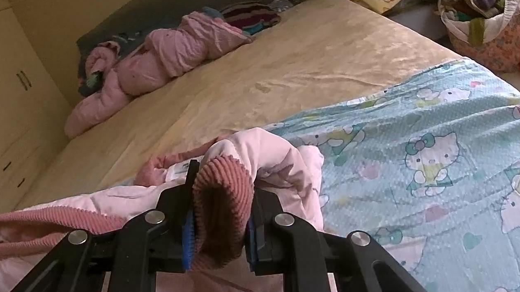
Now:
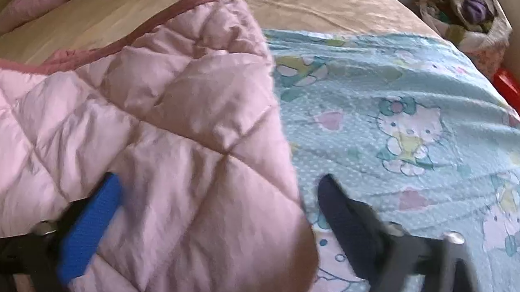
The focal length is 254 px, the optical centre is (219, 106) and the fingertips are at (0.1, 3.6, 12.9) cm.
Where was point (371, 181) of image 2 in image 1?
[403, 208]
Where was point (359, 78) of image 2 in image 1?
[388, 131]
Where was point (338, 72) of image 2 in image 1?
[372, 132]
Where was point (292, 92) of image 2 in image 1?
[342, 158]
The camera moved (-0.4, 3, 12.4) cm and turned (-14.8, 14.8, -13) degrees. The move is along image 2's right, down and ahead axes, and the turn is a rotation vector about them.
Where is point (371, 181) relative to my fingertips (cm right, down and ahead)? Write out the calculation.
Match in image 1: (403, 208)
Lens distortion: too large to triangulate
Depth: about 19.5 cm
Right of the camera: about 13.9 cm
Down from the camera: about 6.8 cm
Offset = (right, down, depth) - fingertips = (13.9, 6.8, 19.5) - (0.1, 3.6, 12.9) = (13.8, 3.2, 6.6) cm
Between the fingers? no
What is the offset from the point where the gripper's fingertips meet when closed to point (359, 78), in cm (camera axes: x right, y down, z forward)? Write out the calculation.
Match in image 1: (388, 131)
Lens distortion: too large to triangulate
Depth: about 28.6 cm
Right of the camera: about 17.8 cm
Down from the camera: about -3.6 cm
Offset = (right, down, depth) - fingertips = (17.8, -3.6, 28.6) - (0.1, 3.6, 12.9) = (17.7, -7.2, 15.7) cm
Between the fingers? no
